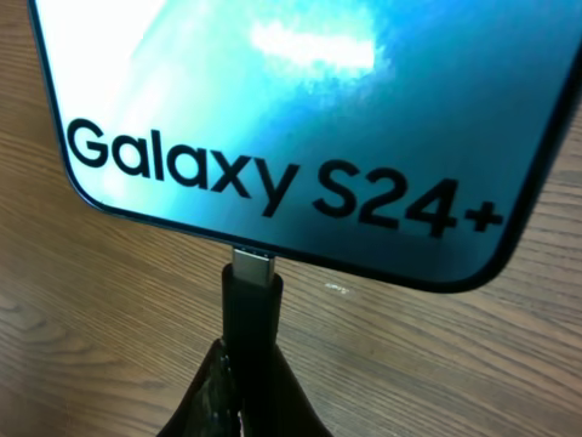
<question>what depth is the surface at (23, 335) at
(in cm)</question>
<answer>37.5 cm</answer>
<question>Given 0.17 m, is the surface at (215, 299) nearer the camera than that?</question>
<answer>nope</answer>
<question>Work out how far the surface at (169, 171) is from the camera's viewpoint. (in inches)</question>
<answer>2.5 in</answer>
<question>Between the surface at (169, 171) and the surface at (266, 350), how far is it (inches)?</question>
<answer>1.7 in</answer>
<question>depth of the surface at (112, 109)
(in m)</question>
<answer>0.060 m</answer>
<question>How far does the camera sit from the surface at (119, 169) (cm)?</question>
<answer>6.4 cm</answer>
